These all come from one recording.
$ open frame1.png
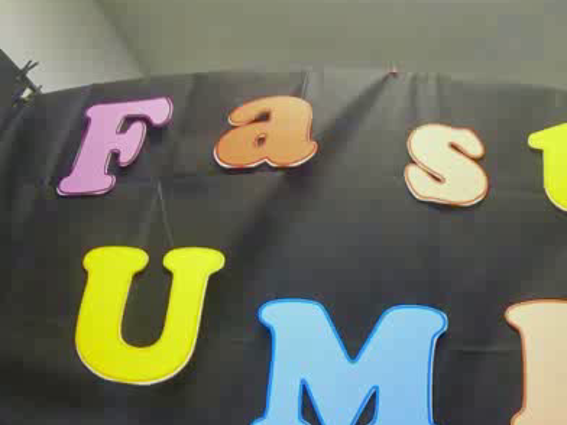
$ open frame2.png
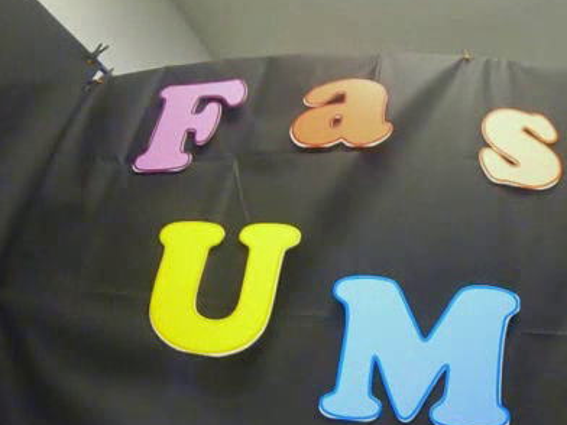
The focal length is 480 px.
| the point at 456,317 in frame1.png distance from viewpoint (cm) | 80.1 |
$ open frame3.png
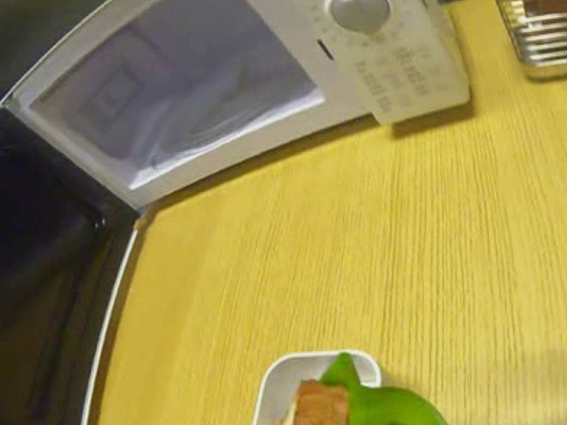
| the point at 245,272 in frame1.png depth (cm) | 91.7 |
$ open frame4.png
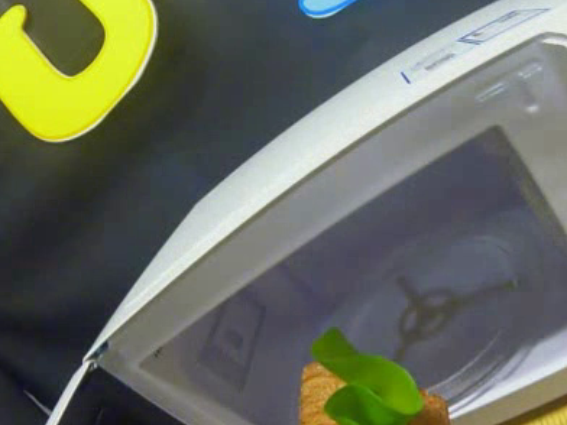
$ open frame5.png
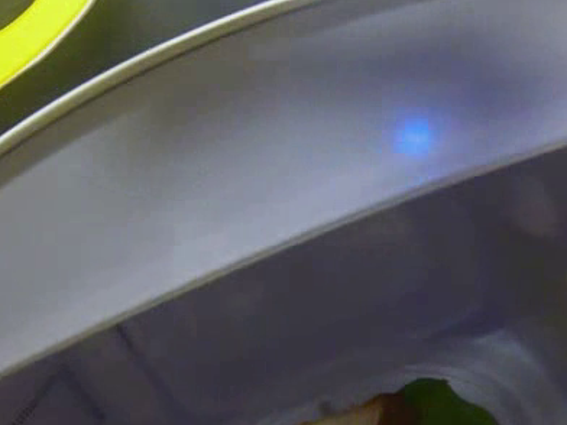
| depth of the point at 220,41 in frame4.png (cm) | 54.6 |
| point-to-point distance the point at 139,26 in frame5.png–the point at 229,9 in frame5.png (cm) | 8.8 |
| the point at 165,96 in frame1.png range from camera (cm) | 120.8 |
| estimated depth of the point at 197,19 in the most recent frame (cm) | 41.2 |
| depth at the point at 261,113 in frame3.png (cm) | 44.6 |
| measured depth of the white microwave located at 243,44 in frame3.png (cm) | 38.3 |
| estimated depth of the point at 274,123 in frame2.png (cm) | 113.1 |
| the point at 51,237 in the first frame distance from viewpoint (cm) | 101.6 |
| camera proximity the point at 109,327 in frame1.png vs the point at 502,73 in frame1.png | point at 109,327 in frame1.png |
